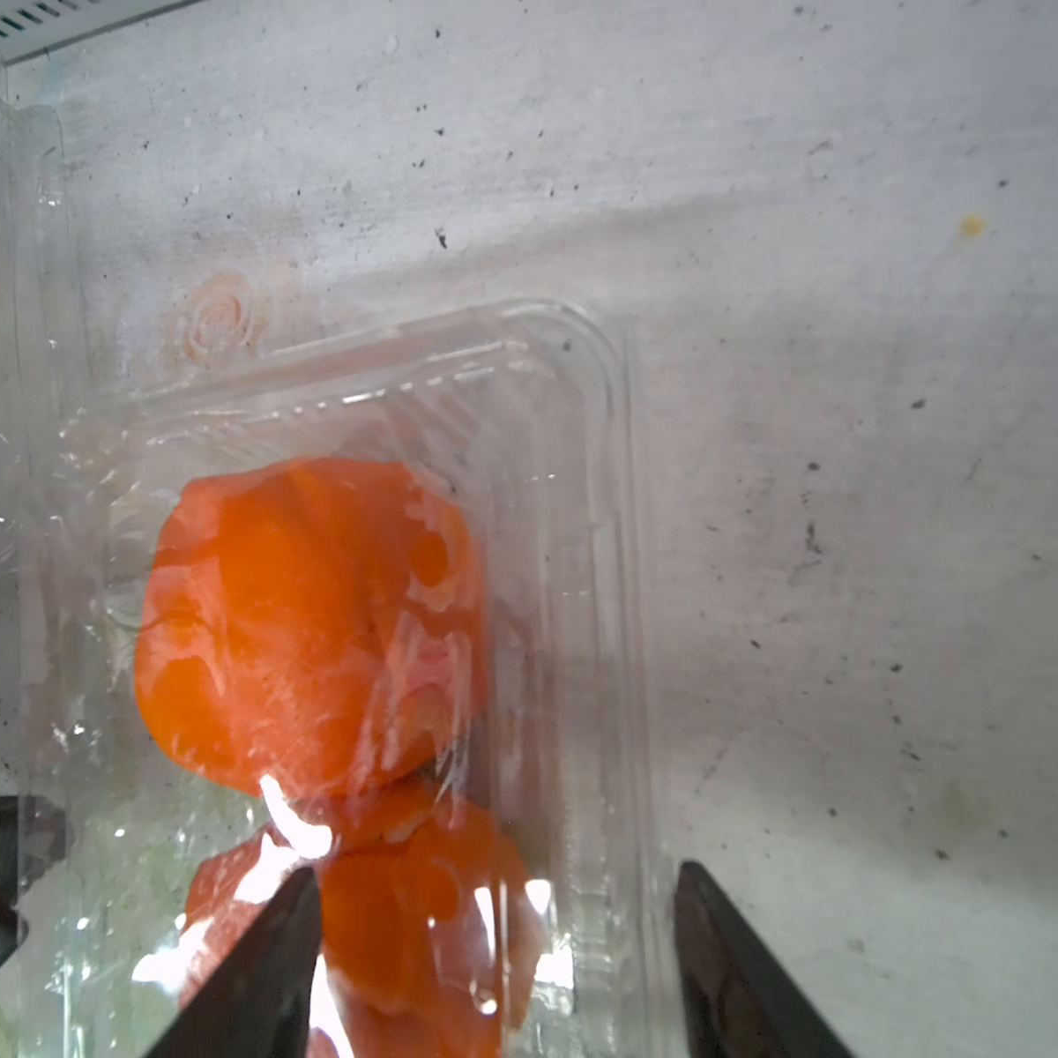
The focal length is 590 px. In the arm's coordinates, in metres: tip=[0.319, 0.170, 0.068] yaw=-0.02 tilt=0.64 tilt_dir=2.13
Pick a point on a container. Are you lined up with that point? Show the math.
Container: pixel (552, 777)
Going straight down, the gripper lands at: (589, 778)
Error right in the image ≈ -0.009 m
Error up in the image ≈ -0.001 m
Image right, in the arm's axes = (cos(yaw), sin(yaw)) = (cos(-0.02), sin(-0.02)) = (1.000, -0.020)
Image up, in the arm's axes = (-sin(yaw), cos(yaw)) = (0.020, 1.000)
Move = error right × image right + error up × image up = -0.009 × (1.000, -0.020) + (-0.001) × (0.020, 1.000) = (-0.009, -0.001) m
Target = tip + move = (0.319, 0.170) + (-0.009, -0.001) = (0.310, 0.169) m
Length of the move = √((-0.009)² + (-0.001)²) = 0.009 m
Lined up (within 0.02 m)? 0.009 < 0.02, so yes
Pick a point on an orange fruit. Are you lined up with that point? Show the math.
Orange fruit: pixel (311, 637)
Going straight down, the gripper lands at: (589, 778)
Error right in the image ≈ -0.037 m
Error up in the image ≈ 0.035 m
Image right, in the arm's axes = (cos(yaw), sin(yaw)) = (cos(-0.02), sin(-0.02)) = (1.000, -0.020)
Image up, in the arm's axes = (-sin(yaw), cos(yaw)) = (0.020, 1.000)
Move = error right × image right + error up × image up = -0.037 × (1.000, -0.020) + 0.035 × (0.020, 1.000) = (-0.036, 0.036) m
Target = tip + move = (0.319, 0.170) + (-0.036, 0.036) = (0.283, 0.206) m
Length of the move = √((-0.036)² + 0.036²) = 0.051 m
Lined up (within 0.02 m)? 0.051 ≥ 0.02, so no
